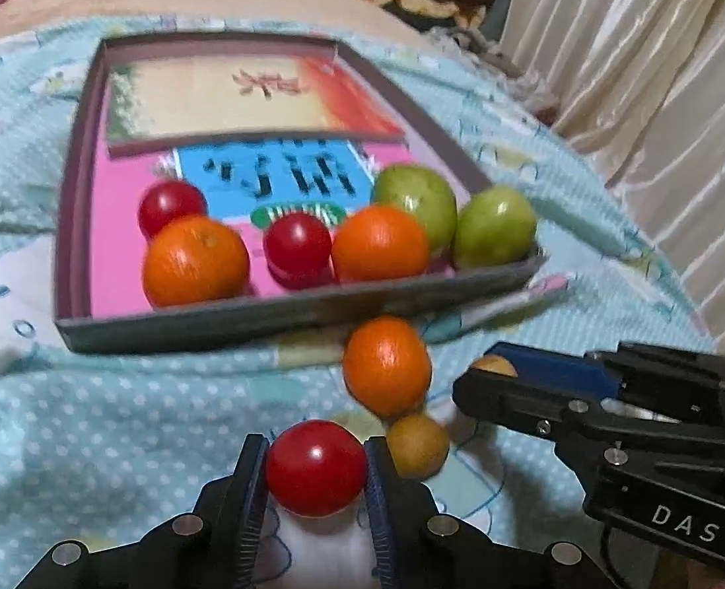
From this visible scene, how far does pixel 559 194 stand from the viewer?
0.313 metres

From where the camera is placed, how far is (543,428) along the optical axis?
0.118 m

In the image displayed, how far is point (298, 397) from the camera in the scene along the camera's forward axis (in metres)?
0.140

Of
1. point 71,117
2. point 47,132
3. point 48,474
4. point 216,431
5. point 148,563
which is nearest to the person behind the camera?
point 148,563

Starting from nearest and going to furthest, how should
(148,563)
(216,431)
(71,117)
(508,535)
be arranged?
(148,563) < (216,431) < (508,535) < (71,117)

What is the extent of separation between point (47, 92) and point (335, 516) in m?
0.343

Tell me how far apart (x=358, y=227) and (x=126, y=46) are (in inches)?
11.25

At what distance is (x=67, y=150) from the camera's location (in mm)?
144

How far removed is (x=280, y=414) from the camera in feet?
0.441

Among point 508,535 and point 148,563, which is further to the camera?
point 508,535

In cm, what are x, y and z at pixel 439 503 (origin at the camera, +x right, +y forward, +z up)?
(3.3, 14.7, -8.3)

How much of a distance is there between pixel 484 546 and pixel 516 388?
0.073 m

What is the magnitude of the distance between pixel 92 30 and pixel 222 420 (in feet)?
1.415

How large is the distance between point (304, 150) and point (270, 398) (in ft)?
0.549

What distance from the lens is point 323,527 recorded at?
0.123 m

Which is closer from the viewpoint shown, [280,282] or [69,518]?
[69,518]

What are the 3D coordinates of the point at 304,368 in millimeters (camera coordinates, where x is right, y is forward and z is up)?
(-22, 151, -28)

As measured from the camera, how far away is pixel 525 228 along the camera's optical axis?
0.193 m

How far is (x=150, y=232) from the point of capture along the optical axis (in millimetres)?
149

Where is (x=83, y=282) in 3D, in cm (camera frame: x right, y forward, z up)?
(-11.1, 13.6, 0.8)

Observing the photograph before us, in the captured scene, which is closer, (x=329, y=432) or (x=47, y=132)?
(x=329, y=432)

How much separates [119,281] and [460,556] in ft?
0.506

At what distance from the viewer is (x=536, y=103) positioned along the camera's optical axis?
1.206 meters
